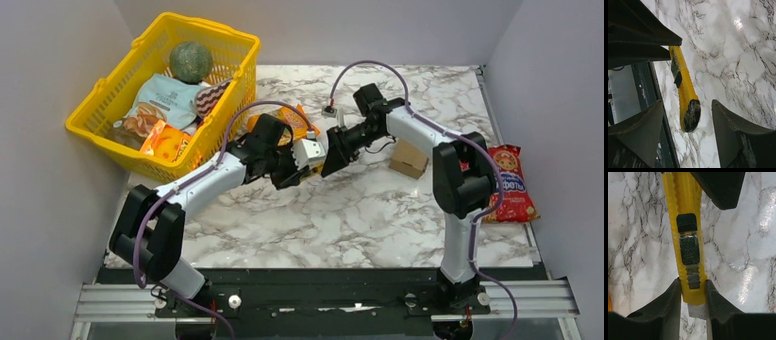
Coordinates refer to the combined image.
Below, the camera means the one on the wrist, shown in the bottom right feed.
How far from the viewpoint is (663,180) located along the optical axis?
112mm

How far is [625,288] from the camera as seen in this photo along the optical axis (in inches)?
9.53

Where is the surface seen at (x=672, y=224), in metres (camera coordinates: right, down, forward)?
(-0.014, -0.023, 0.122)

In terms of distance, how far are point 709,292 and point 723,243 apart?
12.5cm

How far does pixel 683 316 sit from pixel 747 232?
0.148m

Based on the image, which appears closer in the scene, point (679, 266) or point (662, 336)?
point (662, 336)

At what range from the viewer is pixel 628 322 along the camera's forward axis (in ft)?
0.134

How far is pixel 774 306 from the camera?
0.224 metres

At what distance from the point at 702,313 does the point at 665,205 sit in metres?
0.148

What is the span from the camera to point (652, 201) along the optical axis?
227mm

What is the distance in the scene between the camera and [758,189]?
0.698 feet

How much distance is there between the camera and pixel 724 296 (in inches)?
9.03

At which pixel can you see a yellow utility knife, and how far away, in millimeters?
(688,239), 124 millimeters

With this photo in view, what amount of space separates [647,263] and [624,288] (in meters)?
0.053

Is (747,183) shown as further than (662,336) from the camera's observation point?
Yes

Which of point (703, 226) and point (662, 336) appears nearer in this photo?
point (662, 336)

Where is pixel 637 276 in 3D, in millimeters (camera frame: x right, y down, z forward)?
(-78, 29, 239)

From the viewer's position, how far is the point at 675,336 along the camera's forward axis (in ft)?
0.345
